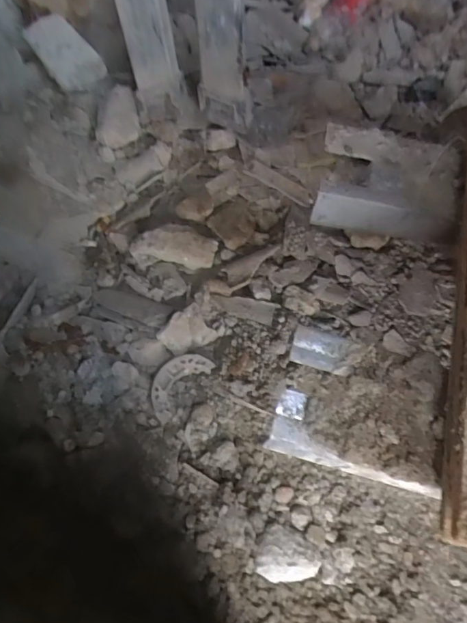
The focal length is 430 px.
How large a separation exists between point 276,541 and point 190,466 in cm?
12.6

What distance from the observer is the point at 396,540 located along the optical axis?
0.486 metres

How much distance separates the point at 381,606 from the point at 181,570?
0.214m

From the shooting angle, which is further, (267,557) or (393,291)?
(393,291)

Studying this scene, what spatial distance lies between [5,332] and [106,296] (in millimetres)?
143

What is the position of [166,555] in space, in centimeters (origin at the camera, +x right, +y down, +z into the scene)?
(-7.2, 26.0, 46.7)

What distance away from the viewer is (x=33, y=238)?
63.8 cm

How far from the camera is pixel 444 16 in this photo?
2.750 feet

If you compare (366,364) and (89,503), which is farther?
(89,503)

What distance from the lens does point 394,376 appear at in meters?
0.272

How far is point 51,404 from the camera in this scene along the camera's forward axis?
541mm

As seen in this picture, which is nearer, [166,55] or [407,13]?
[166,55]

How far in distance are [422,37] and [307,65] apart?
225mm

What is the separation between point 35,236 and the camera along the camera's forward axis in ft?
2.099

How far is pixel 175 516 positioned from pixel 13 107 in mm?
674

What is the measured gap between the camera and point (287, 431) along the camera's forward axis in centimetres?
26.0

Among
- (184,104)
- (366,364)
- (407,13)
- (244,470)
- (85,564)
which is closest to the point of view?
(366,364)

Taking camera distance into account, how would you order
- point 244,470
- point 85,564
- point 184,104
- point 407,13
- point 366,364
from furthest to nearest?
point 407,13 → point 184,104 → point 244,470 → point 85,564 → point 366,364

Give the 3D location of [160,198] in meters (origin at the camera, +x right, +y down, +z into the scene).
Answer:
(-0.118, -0.183, 0.694)

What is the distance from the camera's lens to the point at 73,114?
0.753 metres

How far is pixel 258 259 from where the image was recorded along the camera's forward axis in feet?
2.108

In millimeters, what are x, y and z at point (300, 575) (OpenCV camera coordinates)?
(72, 282, 470)

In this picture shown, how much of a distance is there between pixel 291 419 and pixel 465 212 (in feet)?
0.635
